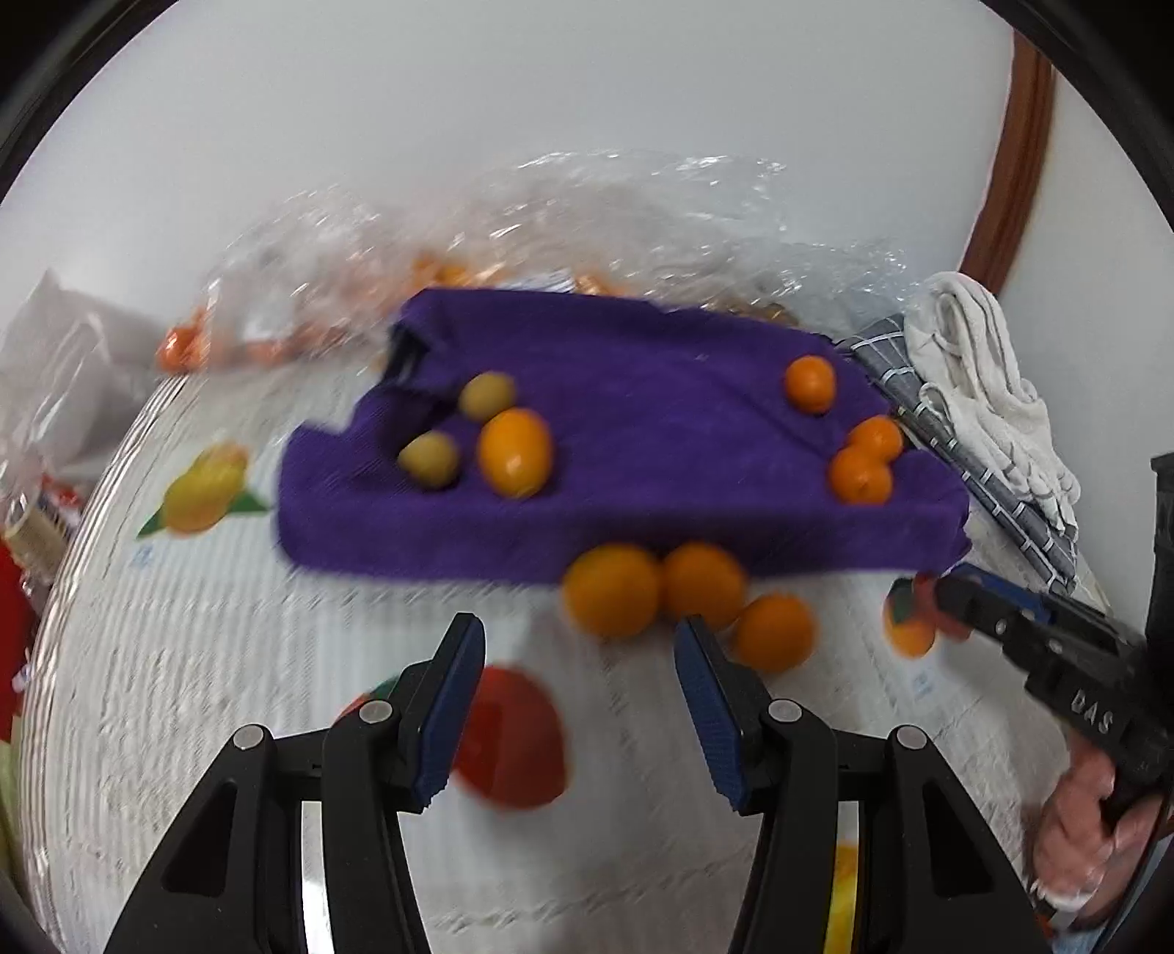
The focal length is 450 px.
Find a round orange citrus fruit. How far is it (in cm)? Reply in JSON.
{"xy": [613, 584], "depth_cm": 15.0}
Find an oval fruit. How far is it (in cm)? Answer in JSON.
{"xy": [515, 448], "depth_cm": 18.6}
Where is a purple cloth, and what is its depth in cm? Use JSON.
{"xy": [679, 435], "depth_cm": 24.9}
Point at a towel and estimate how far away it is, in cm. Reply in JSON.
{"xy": [947, 362], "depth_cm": 33.0}
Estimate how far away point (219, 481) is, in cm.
18.2
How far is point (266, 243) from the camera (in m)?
0.220
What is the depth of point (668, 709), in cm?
14.9
